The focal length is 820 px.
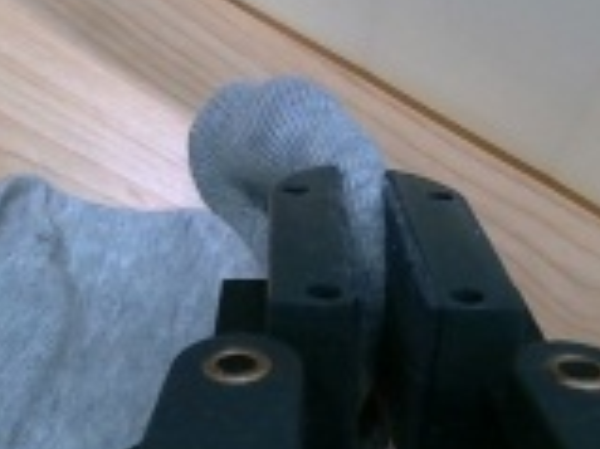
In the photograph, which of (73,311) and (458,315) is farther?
(73,311)

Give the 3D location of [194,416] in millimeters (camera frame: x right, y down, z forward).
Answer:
(-8, 14, 62)

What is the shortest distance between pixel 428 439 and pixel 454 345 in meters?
0.010

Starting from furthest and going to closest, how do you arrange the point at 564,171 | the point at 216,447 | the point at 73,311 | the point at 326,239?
1. the point at 564,171
2. the point at 73,311
3. the point at 326,239
4. the point at 216,447

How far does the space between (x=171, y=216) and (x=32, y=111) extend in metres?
0.053

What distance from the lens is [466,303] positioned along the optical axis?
72 millimetres

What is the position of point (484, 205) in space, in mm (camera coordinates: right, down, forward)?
(47, -5, 211)

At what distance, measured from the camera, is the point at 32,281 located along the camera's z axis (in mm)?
178

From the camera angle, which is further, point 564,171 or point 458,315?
point 564,171

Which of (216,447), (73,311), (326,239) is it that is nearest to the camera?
(216,447)

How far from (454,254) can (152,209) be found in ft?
0.430

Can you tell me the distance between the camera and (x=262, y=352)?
6.9 centimetres

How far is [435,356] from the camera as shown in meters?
0.073

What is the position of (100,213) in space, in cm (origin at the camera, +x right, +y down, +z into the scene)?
(-4.7, -0.3, 19.4)

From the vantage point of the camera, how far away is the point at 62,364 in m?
0.171

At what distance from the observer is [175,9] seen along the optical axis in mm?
241

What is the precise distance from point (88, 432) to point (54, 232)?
1.89 inches

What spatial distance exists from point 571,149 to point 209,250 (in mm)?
91

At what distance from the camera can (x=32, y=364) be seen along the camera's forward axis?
0.552 feet

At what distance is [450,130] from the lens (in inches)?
8.81

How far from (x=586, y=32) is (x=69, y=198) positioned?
12.3 centimetres

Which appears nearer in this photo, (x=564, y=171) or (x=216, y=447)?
(x=216, y=447)

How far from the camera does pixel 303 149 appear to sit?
0.099 metres
